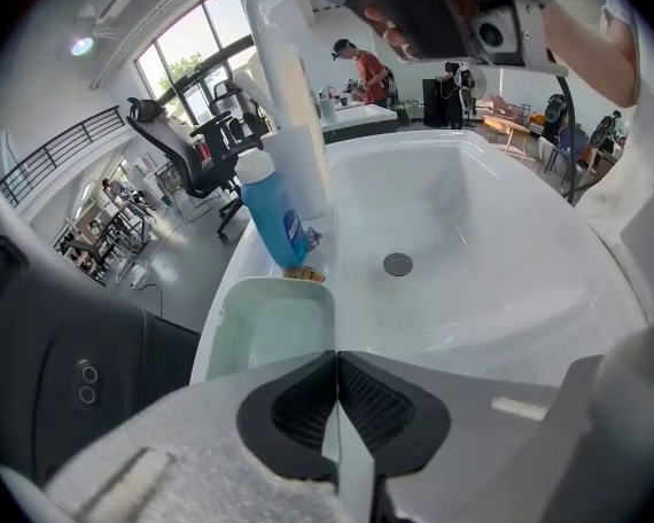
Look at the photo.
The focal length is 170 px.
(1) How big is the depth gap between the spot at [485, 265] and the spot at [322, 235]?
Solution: About 63 millimetres
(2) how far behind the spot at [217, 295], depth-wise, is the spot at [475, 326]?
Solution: About 85 millimetres
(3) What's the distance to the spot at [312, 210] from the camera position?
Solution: About 218 millimetres
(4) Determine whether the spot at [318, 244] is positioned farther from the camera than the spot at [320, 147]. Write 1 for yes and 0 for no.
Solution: 0
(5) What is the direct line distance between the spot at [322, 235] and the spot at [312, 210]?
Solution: About 39 millimetres
